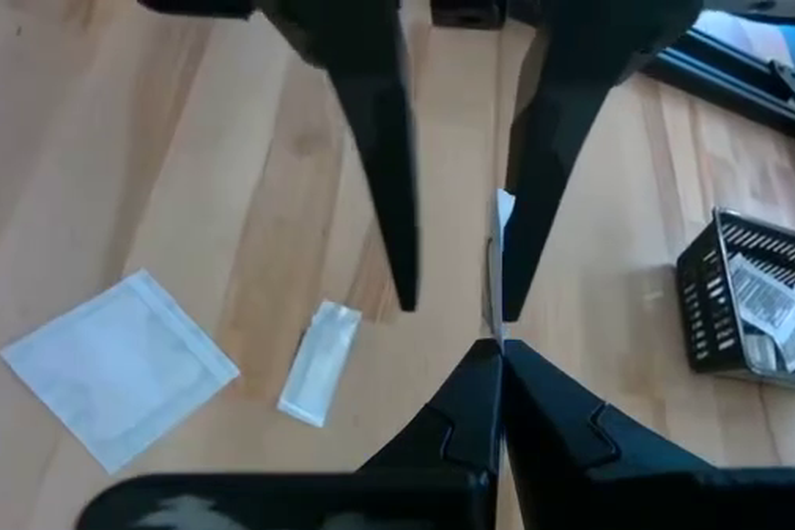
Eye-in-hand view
Question: Can the hand, opened 0.046 meters, get around the small white packet near column 326, row 345?
Answer: yes

Question: Give an estimate of the overall length of the small white packet near column 326, row 345. In meters, please.
Answer: 0.06

Question: farther from camera: the small white packet near column 326, row 345 or the printed white square near column 123, row 367?
Answer: small white packet

